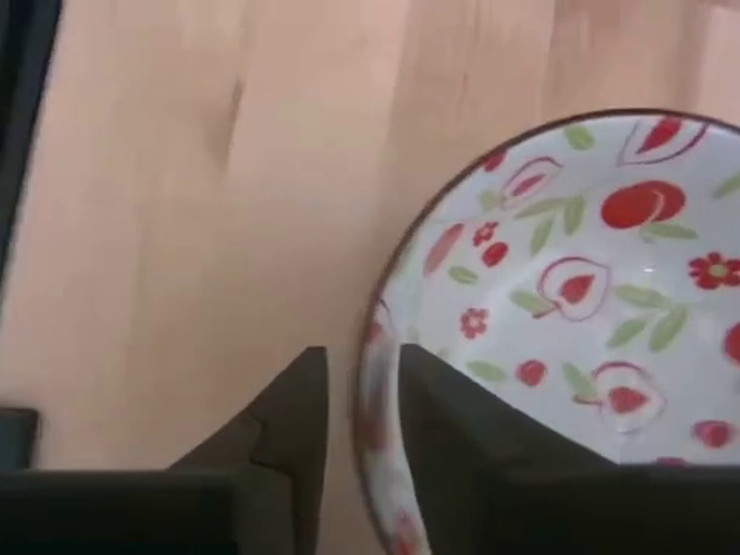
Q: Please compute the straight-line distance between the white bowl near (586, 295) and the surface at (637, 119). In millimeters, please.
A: 50 millimeters
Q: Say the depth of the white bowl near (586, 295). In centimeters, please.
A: 14.6 centimeters
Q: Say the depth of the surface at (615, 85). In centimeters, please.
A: 17.1 centimeters
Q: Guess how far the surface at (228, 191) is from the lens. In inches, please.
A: 5.9 inches
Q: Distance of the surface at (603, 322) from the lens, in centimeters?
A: 14.6 centimeters
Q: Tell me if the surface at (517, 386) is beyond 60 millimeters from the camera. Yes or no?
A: Yes
